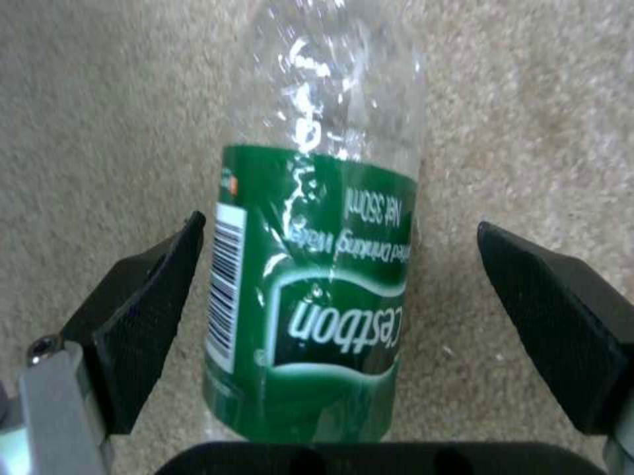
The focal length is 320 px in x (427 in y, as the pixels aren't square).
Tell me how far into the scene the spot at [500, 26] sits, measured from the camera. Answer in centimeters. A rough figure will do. It's about 15cm away.
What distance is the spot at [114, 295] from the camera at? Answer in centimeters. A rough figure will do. I'd estimate 8cm.
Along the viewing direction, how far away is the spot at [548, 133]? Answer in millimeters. The depth is 140mm.
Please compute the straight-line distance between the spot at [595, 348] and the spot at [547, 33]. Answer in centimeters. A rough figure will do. My estimate is 12cm.
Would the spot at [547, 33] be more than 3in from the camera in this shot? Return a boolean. True
